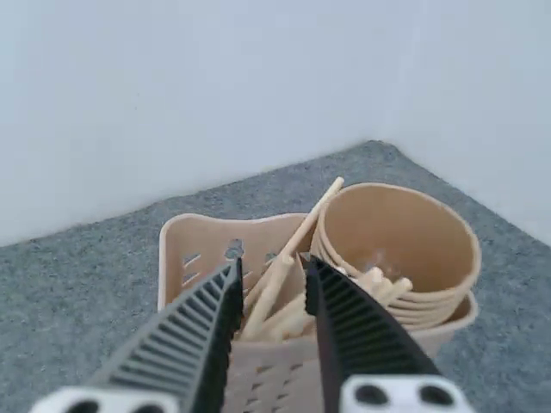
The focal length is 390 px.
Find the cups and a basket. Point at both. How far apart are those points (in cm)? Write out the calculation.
Cups: at (400, 237), depth ≈ 22.4 cm
Basket: at (176, 237), depth ≈ 19.8 cm
Gap across the image ≈ 12.3 cm
Depth gap = 22.4 - 19.8 = 2.6 cm
Distance = sqrt(gap across the image^2 + depth gap^2) = sqrt(12.3^2 + 2.6^2) = 12.6 cm
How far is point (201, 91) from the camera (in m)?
0.41
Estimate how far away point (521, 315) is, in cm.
40.9
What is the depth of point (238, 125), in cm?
46.6
